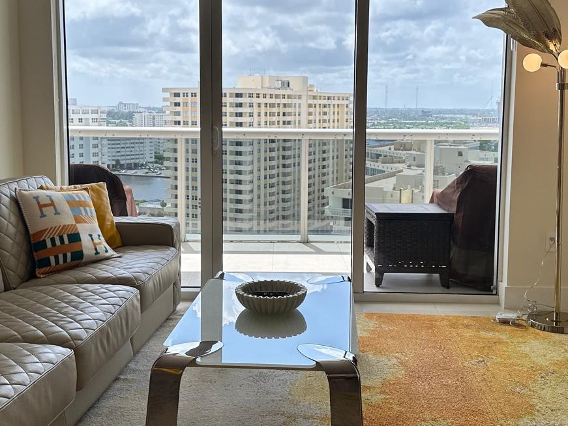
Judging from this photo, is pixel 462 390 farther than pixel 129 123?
No

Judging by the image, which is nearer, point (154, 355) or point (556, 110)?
point (154, 355)

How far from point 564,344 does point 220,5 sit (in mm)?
2735

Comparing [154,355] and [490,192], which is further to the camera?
[490,192]

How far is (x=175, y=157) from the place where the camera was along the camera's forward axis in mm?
4477

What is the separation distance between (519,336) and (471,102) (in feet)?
4.78

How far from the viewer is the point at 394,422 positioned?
9.02 ft

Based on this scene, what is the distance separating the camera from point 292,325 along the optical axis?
2615mm

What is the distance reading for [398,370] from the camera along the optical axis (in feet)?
10.8

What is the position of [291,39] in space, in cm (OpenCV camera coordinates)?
(5, -107, 435)

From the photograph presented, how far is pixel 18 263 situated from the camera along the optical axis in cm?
327

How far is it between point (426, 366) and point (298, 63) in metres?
2.01

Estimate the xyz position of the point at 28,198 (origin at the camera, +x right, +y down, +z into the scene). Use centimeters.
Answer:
(-122, -7, 340)

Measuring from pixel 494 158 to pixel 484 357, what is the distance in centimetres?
145

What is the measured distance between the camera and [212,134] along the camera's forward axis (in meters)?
4.41

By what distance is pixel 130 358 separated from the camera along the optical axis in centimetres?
331

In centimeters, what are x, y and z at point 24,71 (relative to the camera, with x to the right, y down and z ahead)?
(-158, -86, 432)

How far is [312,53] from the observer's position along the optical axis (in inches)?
172

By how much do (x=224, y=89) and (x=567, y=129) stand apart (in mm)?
2077

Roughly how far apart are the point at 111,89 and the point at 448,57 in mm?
2098

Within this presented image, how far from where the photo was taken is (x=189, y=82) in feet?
14.4
